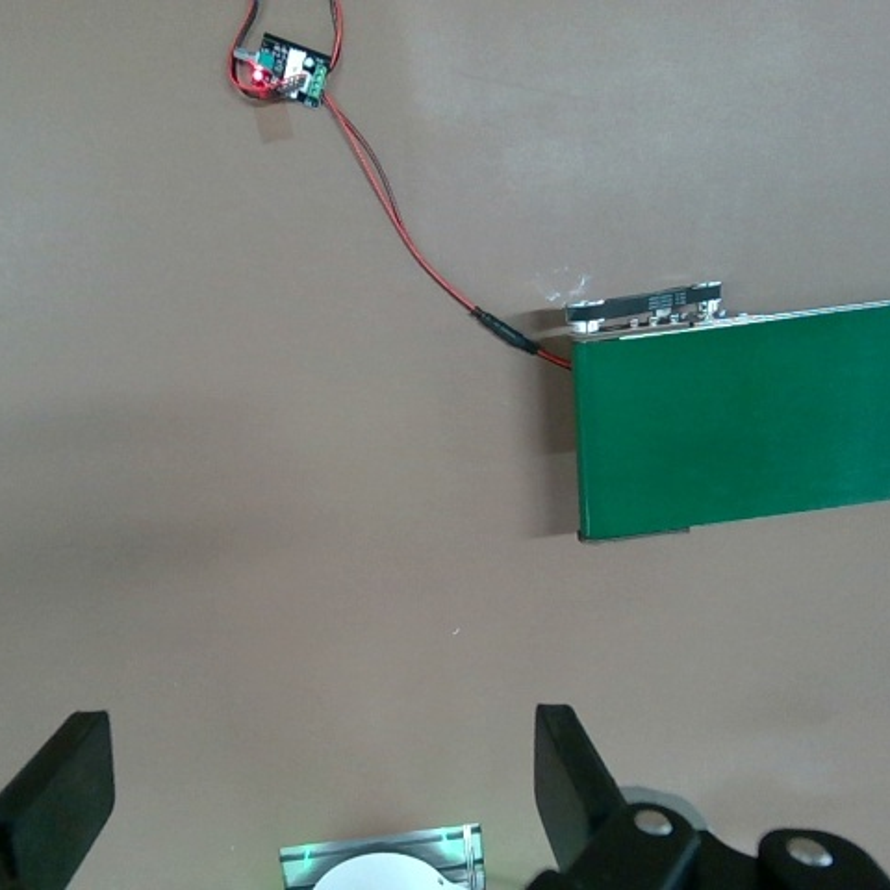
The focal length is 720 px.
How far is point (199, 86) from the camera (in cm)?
50.6
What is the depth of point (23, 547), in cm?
59.3
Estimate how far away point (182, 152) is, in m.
0.517
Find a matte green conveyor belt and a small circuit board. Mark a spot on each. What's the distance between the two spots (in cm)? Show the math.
Matte green conveyor belt: pixel (764, 416), depth ≈ 51.5 cm
Small circuit board: pixel (295, 65), depth ≈ 49.6 cm
Gap across the image ≈ 41.5 cm
Depth gap = 51.5 − 49.6 = 1.9 cm
Straight-line distance = √(gap across the image² + depth gap²) = √(41.5² + 1.9²) = 41.5 cm
